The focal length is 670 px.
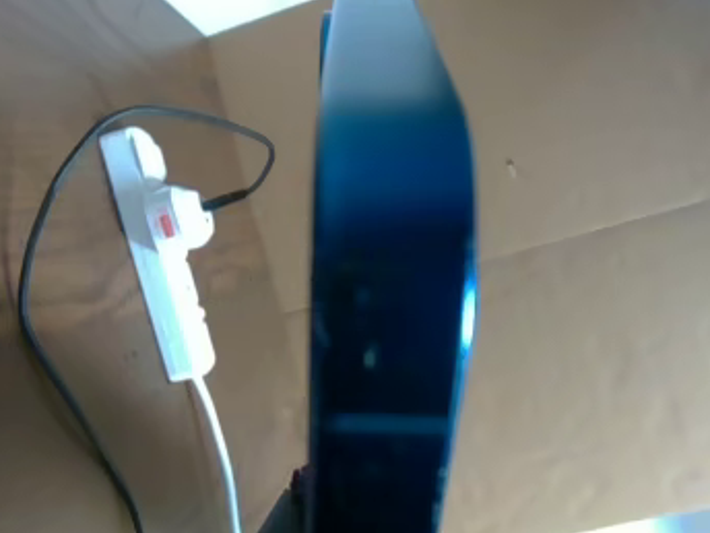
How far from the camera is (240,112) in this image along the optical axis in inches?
38.03

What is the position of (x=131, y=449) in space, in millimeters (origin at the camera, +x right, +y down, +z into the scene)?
(-153, 125, 452)

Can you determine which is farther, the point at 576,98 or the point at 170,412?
the point at 576,98

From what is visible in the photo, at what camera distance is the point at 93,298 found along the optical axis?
0.458m

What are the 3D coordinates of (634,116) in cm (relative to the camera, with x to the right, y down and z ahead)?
(35.6, -19.0, 85.8)

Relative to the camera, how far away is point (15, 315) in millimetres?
369

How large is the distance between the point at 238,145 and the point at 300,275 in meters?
0.208

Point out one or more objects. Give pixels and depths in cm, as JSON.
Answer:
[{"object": "phone", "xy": [391, 290], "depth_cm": 5.1}]

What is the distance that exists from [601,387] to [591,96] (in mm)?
383

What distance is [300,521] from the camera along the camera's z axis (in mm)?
80

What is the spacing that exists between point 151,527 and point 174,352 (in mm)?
141

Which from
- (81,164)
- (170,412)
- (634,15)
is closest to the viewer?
(81,164)

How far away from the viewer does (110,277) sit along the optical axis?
0.489m

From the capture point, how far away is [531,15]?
2.851ft

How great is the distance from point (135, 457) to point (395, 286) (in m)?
0.451

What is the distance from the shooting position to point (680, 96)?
0.846 meters

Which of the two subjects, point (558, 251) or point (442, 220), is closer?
point (442, 220)

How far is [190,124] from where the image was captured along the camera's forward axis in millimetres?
784
